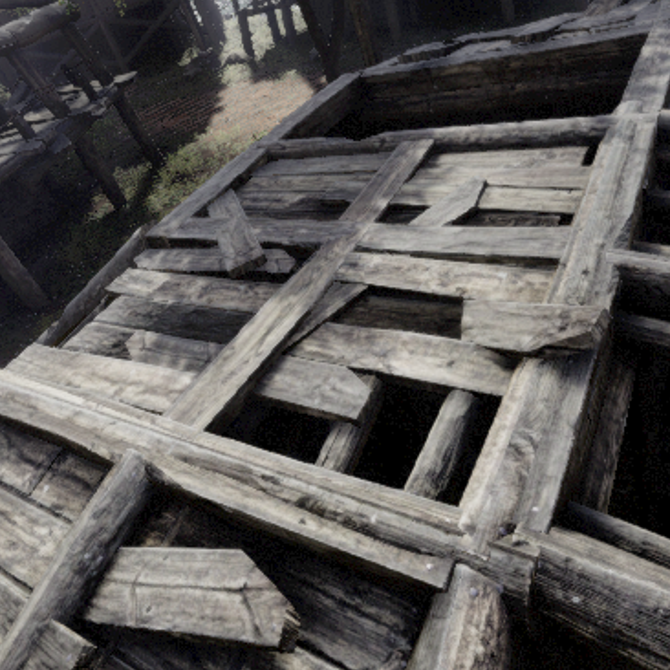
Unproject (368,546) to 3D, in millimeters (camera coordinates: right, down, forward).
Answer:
(164, 991, 2991)

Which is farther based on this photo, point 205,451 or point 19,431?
point 19,431

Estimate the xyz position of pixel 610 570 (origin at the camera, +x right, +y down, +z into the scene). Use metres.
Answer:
(1.17, 0.97, 2.65)

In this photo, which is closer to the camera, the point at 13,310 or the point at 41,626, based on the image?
the point at 41,626

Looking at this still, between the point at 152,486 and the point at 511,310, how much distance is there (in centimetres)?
256

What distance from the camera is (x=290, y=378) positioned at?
422 centimetres

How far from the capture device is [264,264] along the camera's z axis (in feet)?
17.6

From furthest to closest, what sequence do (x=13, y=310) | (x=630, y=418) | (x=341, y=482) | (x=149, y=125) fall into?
1. (x=149, y=125)
2. (x=13, y=310)
3. (x=630, y=418)
4. (x=341, y=482)

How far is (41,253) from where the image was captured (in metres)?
14.7

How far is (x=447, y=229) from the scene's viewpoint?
488cm

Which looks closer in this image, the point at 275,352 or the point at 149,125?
the point at 275,352

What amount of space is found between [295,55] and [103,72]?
9.43 metres

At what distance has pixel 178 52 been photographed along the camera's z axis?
2918 centimetres

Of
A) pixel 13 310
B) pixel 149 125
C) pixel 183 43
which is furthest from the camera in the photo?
pixel 183 43

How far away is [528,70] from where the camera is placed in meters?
7.60

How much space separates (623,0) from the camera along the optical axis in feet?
28.7

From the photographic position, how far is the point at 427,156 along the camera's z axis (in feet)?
20.1

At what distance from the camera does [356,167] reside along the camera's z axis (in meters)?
6.52

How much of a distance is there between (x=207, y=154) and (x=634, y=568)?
16.8 meters

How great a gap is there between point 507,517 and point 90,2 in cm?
3050

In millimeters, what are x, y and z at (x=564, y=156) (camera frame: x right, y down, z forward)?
(2185, -1707, 5382)

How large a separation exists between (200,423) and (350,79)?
6967 millimetres

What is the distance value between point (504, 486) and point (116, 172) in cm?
1778
